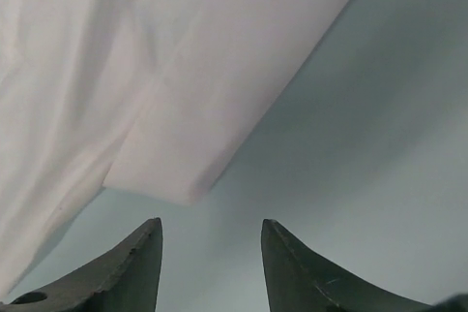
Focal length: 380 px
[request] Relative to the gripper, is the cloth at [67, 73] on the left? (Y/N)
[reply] Y
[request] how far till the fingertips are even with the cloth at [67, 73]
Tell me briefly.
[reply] To be level with the cloth at [67, 73], the gripper must still advance 6.9 centimeters.
